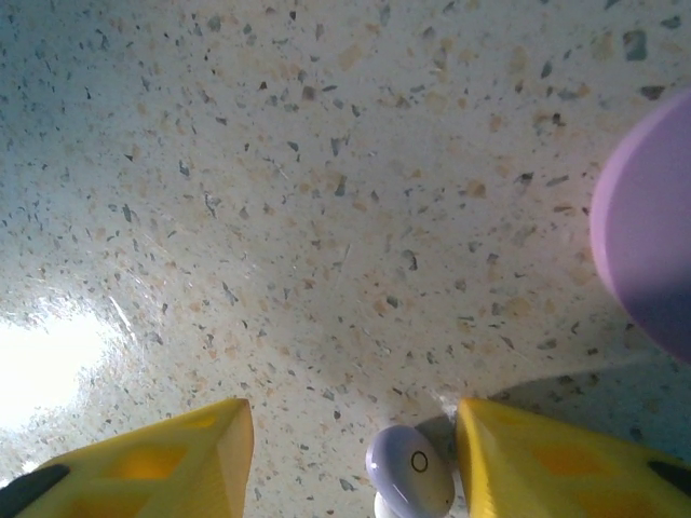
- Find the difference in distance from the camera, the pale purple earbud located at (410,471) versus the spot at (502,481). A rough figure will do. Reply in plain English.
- In this image, the pale purple earbud located at (410,471) is behind the spot at (502,481) by roughly 2 centimeters.
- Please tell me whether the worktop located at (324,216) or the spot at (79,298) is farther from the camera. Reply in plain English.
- In this photo, of the worktop located at (324,216) and the spot at (79,298), the more distant one is the spot at (79,298).
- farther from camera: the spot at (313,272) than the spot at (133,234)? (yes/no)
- no
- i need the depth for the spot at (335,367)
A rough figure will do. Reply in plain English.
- Judging by eye, the spot at (335,367) is 10 centimeters from the camera.
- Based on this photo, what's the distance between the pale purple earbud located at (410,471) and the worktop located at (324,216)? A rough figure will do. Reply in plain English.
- The pale purple earbud located at (410,471) and the worktop located at (324,216) sit about 6 centimeters from each other.
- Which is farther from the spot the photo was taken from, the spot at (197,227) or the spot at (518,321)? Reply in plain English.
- Between the spot at (197,227) and the spot at (518,321), the object deeper in the scene is the spot at (197,227).
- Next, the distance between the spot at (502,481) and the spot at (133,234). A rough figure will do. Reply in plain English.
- The vector from the spot at (502,481) to the spot at (133,234) has a length of 11 centimeters.
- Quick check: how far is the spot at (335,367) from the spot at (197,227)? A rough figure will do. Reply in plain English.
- A straight line from the spot at (335,367) to the spot at (197,227) would be 5 centimeters long.
